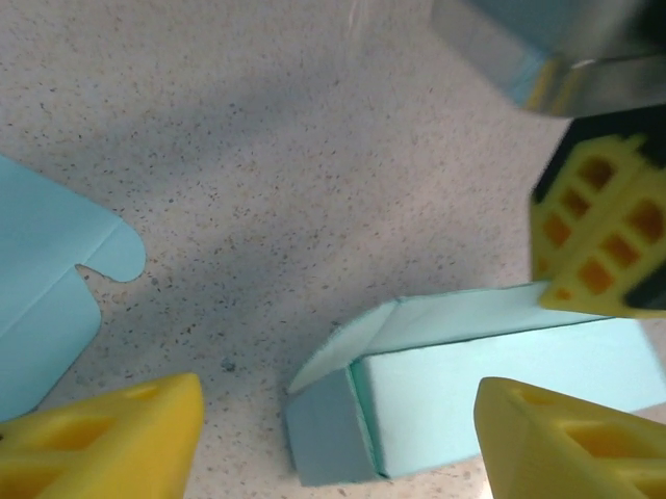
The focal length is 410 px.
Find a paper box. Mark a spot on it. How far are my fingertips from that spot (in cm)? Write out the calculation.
Where the fingertips would meet: at (338, 397), depth ≈ 9.3 cm
Paper box: at (380, 408), depth ≈ 13.3 cm
Ahead = object depth − fingertip depth = 13.3 − 9.3 = 4.0 cm
Right of the fingertips ≈ 1.4 cm
Down from the fingertips ≈ 1.8 cm
Straight-line distance = √(ahead² + right² + down²) = √(4.0² + 1.4² + 1.8²) = 4.6 cm
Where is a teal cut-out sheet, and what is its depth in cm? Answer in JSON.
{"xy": [54, 231], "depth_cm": 25.2}
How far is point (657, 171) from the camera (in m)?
0.099
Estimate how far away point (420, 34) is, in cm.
47.2
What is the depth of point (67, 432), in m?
0.070
